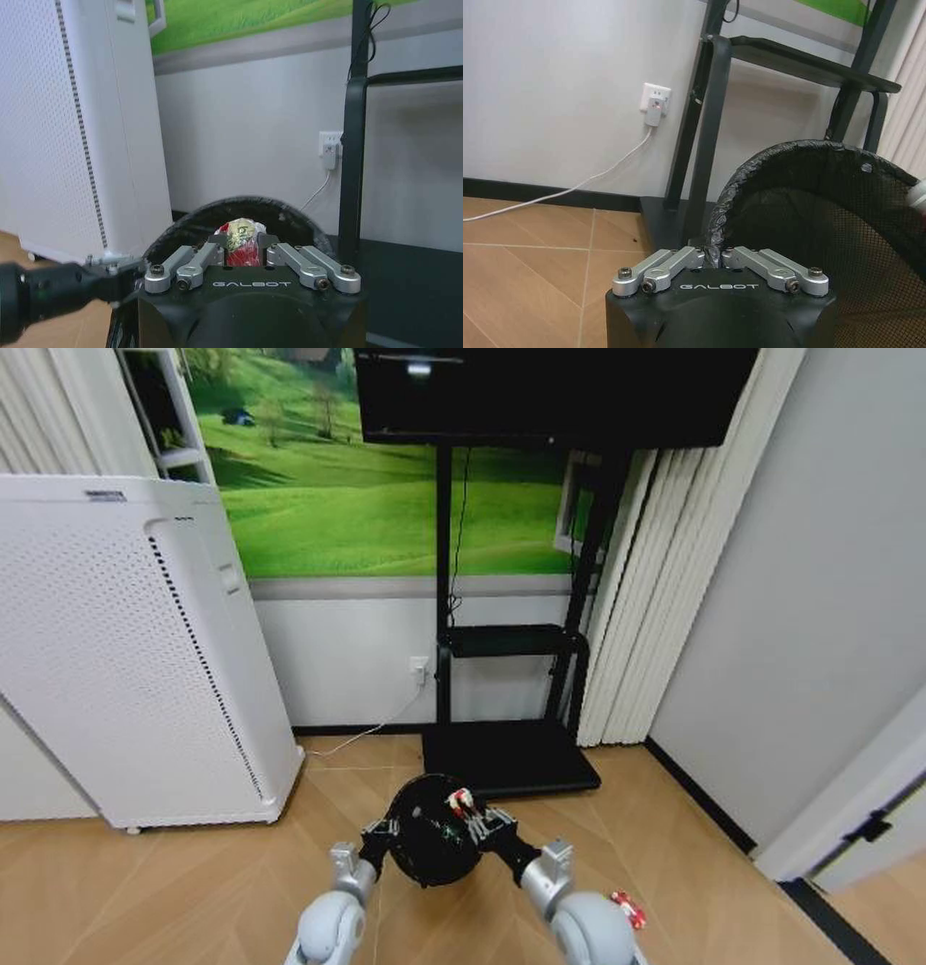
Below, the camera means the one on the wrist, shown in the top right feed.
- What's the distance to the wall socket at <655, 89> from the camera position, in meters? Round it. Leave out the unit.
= 0.87
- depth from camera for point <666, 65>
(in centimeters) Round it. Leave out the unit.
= 86
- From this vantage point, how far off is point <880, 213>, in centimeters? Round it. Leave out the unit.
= 24
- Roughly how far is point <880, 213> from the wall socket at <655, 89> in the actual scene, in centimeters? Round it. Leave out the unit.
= 75
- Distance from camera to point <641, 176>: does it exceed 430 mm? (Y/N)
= Y
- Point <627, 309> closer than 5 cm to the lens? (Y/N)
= N
